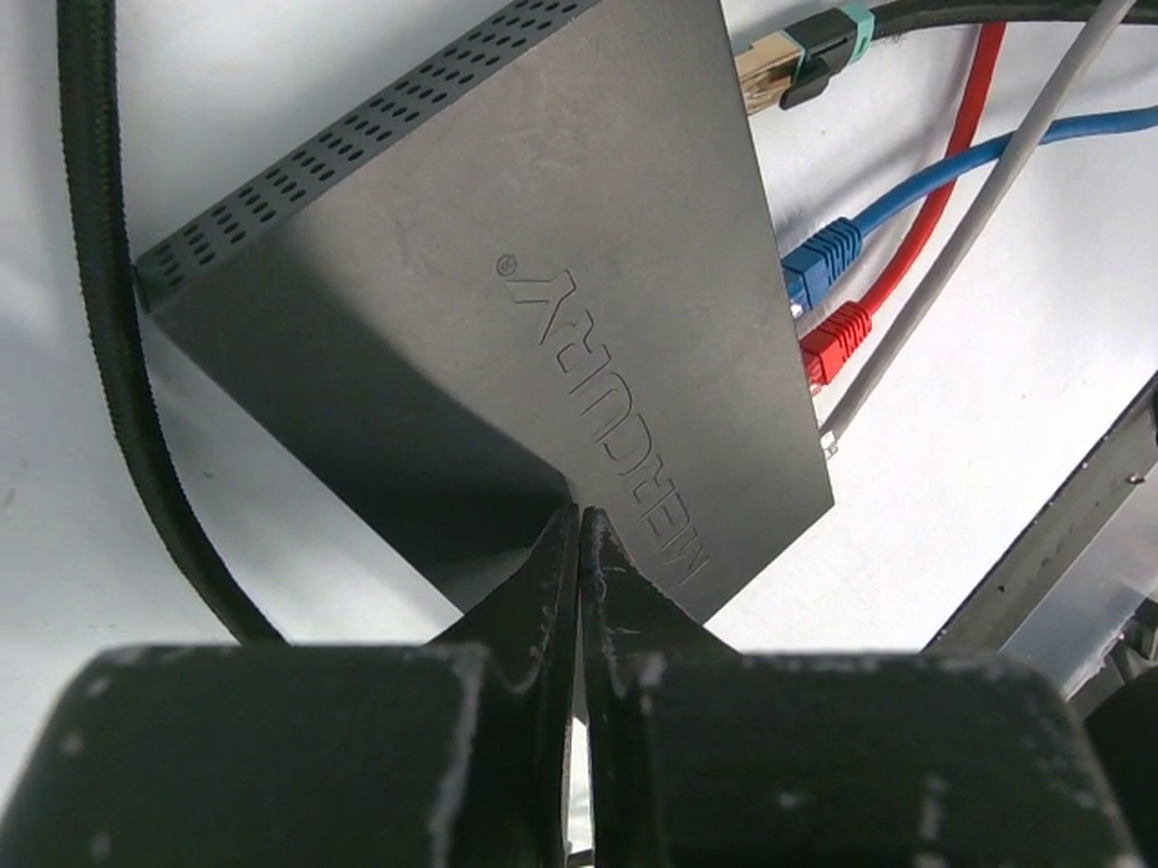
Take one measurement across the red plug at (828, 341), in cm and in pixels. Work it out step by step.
Physical span ≈ 1.3 cm
Opposite edges: (814, 329), (847, 357)
Apparent span = √((847 - 814)² + (357 - 329)²) = 43 px
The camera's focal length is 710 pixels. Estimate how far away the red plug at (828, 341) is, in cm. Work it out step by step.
Depth = focal length × physical span / apparent span = 710 × 1.3 / 43 = 21.5 cm
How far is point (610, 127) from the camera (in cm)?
11.6
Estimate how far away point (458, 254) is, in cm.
11.2
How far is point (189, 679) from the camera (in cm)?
3.3
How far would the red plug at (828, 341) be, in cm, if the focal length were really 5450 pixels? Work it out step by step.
Depth = focal length × physical span / apparent span = 5450 × 1.3 / 43 = 164.8 cm
